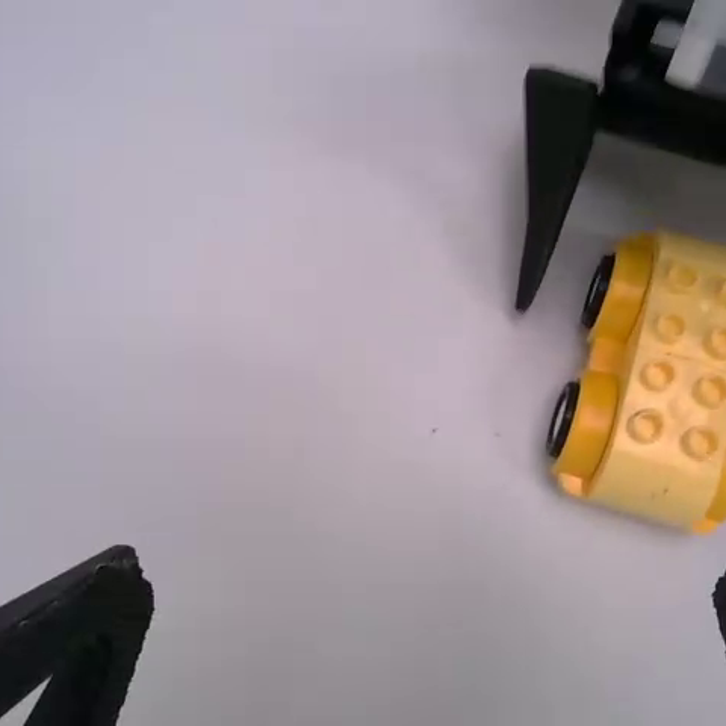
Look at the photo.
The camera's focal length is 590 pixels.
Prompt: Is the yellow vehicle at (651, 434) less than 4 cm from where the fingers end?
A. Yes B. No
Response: B

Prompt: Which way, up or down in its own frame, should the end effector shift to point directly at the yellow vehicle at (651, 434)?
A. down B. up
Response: A

